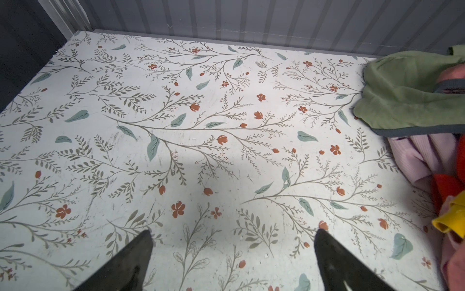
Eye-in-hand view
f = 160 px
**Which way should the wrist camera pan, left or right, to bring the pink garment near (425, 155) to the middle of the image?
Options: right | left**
right

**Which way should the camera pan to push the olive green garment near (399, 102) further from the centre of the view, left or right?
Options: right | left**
left

